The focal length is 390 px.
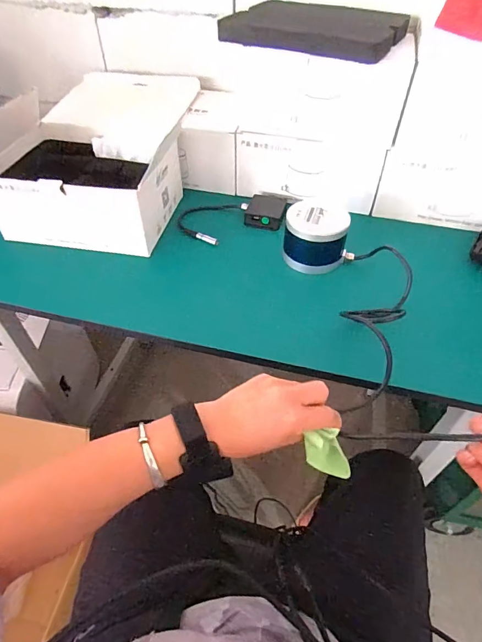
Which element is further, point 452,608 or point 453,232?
point 452,608

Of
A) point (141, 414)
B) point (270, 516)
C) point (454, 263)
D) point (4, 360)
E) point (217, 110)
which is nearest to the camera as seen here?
point (454, 263)

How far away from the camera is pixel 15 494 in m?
0.32

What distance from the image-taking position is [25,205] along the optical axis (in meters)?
0.61

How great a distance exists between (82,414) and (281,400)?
957 millimetres

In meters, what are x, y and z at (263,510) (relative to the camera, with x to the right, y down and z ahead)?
(0.061, 0.523, 1.076)

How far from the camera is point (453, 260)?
66.8 cm

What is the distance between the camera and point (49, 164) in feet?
2.21

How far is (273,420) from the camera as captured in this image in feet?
1.16

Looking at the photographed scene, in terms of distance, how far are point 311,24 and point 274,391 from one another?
56.7 cm

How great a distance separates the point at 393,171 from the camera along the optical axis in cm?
68.8

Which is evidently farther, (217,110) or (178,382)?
(178,382)

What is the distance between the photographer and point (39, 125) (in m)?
0.71

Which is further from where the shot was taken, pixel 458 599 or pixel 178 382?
pixel 178 382

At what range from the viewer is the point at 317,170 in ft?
2.35

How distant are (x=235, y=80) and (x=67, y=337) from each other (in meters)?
0.76

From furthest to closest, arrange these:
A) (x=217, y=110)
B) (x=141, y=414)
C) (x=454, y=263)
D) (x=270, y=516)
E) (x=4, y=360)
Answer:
(x=141, y=414)
(x=270, y=516)
(x=4, y=360)
(x=217, y=110)
(x=454, y=263)

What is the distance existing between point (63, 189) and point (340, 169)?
47.1cm

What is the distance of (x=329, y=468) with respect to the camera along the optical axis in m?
0.38

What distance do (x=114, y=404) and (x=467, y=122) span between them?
1.15 metres

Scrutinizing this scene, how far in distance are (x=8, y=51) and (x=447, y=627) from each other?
170.6 cm

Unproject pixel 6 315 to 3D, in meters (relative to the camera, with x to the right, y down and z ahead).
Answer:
(-0.465, -0.011, 0.775)

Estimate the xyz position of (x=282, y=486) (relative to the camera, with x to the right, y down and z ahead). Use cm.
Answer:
(12.0, 48.0, 113.1)
